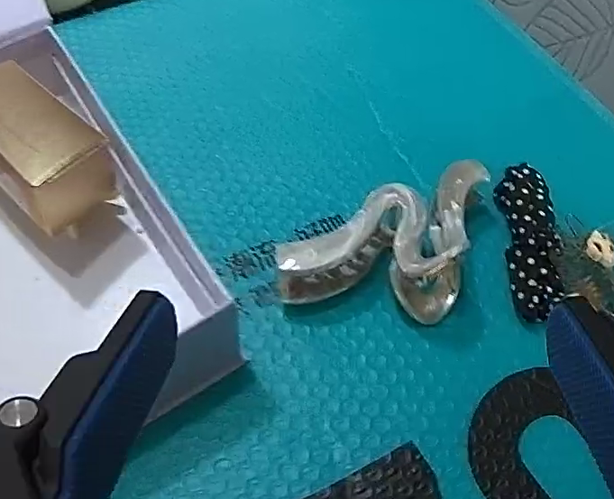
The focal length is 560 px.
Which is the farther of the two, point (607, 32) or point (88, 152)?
point (607, 32)

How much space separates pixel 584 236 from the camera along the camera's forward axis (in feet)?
0.85

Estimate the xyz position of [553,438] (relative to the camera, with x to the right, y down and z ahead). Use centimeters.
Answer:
(11.4, 9.5, 23.6)

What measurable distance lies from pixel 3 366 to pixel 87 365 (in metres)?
0.18

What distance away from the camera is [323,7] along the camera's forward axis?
39.9 cm

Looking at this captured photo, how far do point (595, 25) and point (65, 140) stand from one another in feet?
1.45

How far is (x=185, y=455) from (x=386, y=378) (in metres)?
0.10

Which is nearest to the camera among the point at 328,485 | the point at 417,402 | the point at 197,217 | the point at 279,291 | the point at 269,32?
the point at 328,485

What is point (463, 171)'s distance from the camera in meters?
0.28

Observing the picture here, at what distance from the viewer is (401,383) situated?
0.822 ft

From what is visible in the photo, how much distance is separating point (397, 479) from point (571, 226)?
7.13 inches

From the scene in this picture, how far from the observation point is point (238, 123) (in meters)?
0.33

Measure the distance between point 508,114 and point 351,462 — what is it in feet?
0.83

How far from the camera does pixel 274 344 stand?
25.9cm

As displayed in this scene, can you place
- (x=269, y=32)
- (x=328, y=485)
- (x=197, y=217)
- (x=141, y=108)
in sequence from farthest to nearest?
(x=269, y=32), (x=141, y=108), (x=197, y=217), (x=328, y=485)

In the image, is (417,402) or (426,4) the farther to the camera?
(426,4)

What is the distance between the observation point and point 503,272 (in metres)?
0.29

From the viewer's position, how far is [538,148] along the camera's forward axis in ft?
1.10

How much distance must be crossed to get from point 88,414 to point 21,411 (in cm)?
1.2

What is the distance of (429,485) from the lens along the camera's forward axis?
22.4 centimetres

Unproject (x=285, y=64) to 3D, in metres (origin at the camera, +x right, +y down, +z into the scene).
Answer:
(-0.016, -0.126, 0.364)

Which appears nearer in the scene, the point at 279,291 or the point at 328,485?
the point at 328,485

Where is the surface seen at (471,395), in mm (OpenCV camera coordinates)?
(75, 71, 248)
